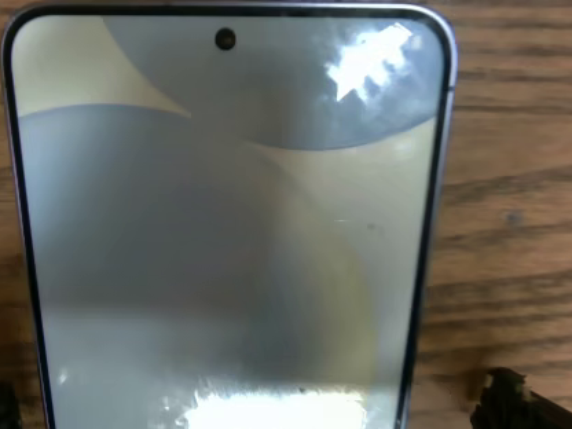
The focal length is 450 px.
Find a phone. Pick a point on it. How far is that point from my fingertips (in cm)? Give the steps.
Where the fingertips would meet: pixel (231, 406), depth ~ 9.5 cm
Phone: pixel (227, 125), depth ~ 8.0 cm
Ahead = object depth - fingertip depth = 8.0 - 9.5 = -1.5 cm
Right of the fingertips ~ -0.1 cm
Down from the fingertips ~ -5.6 cm
Total distance = sqrt(ahead**2 + right**2 + down**2) = sqrt((-1.5)**2 + (-0.1)**2 + (-5.6)**2) = 5.8 cm
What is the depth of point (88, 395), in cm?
9.6
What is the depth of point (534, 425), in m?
0.081
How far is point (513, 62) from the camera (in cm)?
8.1
